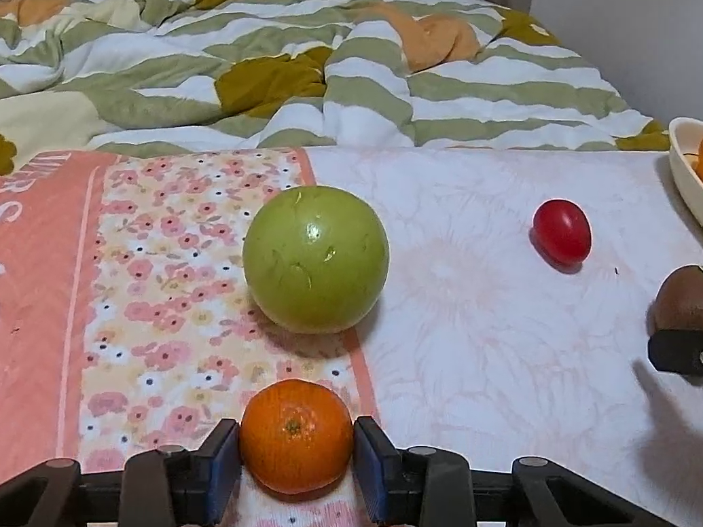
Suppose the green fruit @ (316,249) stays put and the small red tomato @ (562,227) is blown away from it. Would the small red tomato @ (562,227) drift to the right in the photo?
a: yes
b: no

a

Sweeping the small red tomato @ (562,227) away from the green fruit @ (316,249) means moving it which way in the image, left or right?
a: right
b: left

a

